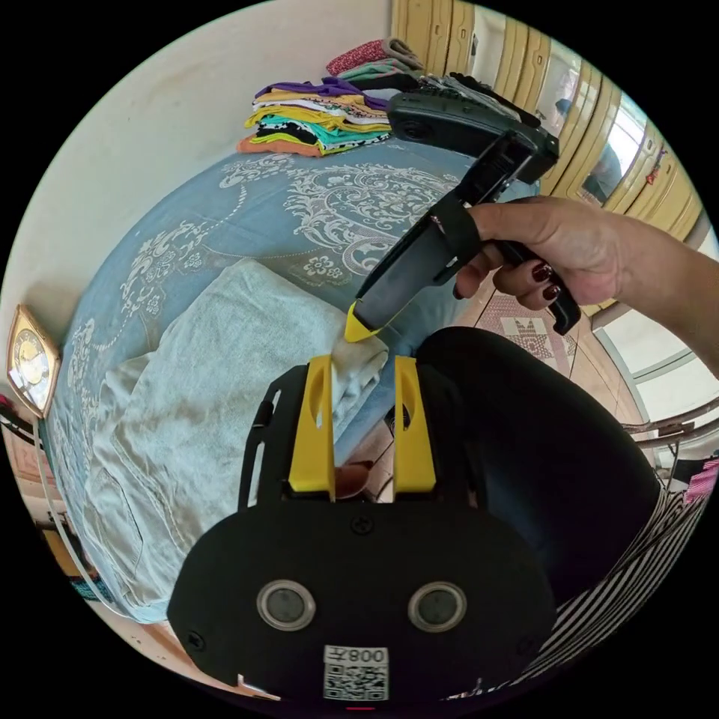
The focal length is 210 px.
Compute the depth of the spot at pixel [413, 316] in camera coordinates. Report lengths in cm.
around 29.6 centimeters
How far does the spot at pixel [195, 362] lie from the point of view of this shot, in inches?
around 9.7 inches
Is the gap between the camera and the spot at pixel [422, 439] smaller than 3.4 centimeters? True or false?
false
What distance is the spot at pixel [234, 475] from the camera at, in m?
around 0.210 meters
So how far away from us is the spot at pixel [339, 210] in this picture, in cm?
around 37.7 centimeters
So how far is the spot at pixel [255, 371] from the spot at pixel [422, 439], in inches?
around 9.3 inches
